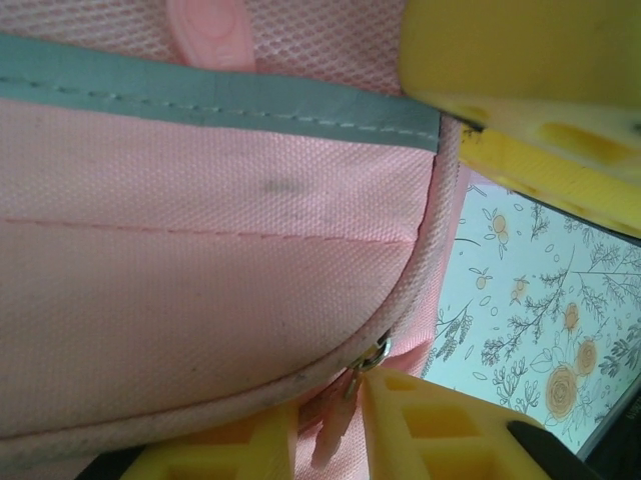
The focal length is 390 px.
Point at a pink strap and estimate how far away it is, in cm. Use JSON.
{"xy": [212, 29], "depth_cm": 5.4}
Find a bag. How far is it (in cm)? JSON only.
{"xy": [216, 234], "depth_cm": 6.4}
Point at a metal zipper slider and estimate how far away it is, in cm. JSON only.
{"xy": [337, 420], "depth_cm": 8.1}
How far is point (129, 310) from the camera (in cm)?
6.2
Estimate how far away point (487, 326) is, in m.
0.25
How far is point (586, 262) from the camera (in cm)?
30.7
